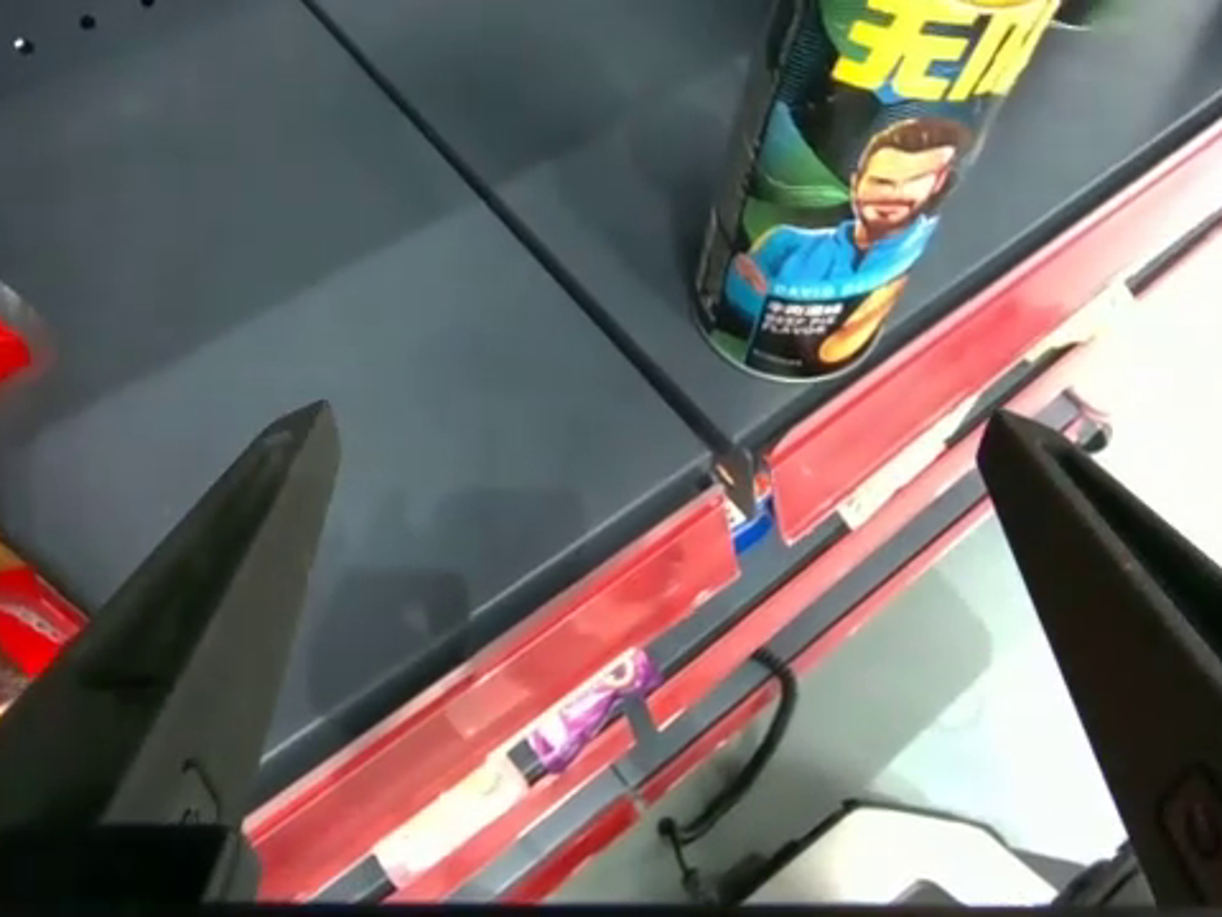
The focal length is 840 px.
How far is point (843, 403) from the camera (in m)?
0.281
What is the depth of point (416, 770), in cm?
24.1
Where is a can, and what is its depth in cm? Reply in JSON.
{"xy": [884, 75], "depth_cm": 17.9}
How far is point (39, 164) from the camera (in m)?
0.311
